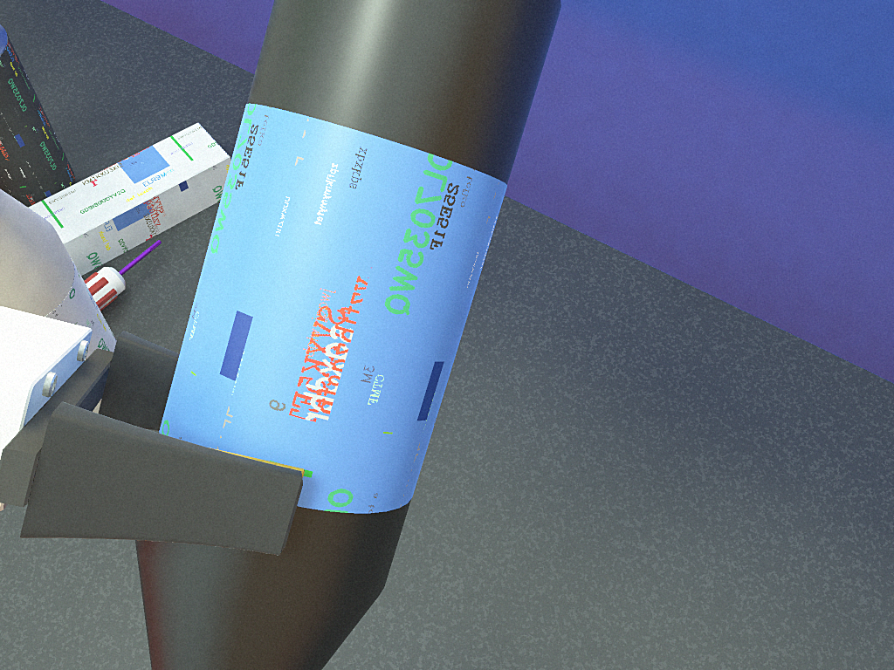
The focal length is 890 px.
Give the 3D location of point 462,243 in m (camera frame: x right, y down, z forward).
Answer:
(0.003, -0.019, 0.184)

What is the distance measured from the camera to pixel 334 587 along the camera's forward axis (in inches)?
7.41

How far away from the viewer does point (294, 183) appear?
17.3 cm

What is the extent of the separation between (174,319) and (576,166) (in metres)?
0.38

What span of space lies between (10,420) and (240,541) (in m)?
0.05

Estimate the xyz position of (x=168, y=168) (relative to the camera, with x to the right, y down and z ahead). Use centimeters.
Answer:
(-19.5, -11.7, 62.3)

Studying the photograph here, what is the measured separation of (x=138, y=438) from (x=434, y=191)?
7.3 cm

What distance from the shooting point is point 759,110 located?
2.104ft

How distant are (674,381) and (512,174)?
336 mm

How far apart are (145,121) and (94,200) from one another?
4.74 inches

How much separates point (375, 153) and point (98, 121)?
60.4cm

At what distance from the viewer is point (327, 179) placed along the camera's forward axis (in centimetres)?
17.1

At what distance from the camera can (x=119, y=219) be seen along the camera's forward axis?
1.979 feet

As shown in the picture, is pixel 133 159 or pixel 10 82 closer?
pixel 10 82

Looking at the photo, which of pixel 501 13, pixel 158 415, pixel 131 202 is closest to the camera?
pixel 501 13

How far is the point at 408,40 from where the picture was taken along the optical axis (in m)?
0.17

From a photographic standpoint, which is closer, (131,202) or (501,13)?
(501,13)

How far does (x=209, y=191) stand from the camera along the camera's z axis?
642 millimetres

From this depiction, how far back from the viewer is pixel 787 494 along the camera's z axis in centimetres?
53.6

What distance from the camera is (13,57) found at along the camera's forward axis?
562mm

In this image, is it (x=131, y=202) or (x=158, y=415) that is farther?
(x=131, y=202)

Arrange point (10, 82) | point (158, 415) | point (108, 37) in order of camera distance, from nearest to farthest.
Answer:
point (158, 415)
point (10, 82)
point (108, 37)

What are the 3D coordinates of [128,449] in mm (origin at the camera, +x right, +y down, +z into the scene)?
(-58, 21, 161)
